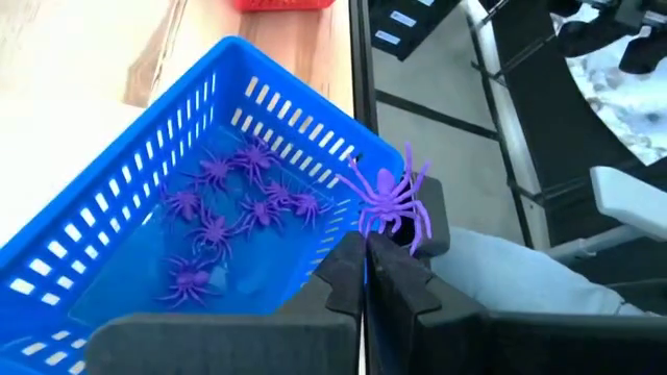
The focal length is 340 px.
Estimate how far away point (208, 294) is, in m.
0.170
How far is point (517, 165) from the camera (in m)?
1.864
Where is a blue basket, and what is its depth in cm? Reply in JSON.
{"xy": [81, 271], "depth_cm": 13.7}
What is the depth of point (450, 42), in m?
2.049
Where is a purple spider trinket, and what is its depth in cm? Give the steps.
Position in the image: (255, 156)
Edges: (246, 171), (269, 150)
Apparent size = √((269 − 246)² + (171 − 150)²) = 31 px
True size ≈ 2.0 cm
Depth = focal length × true size ÷ apparent size = 340 × 2.0 ÷ 31 = 21.9 cm
